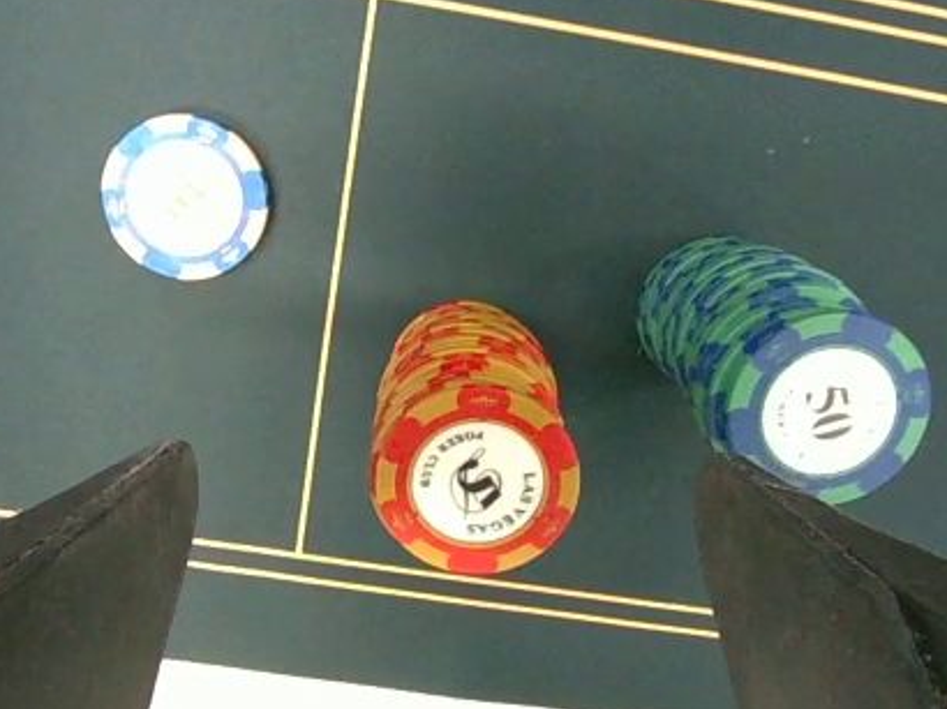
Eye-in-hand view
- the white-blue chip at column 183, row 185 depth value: 0.22 m
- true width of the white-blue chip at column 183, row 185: 0.04 m
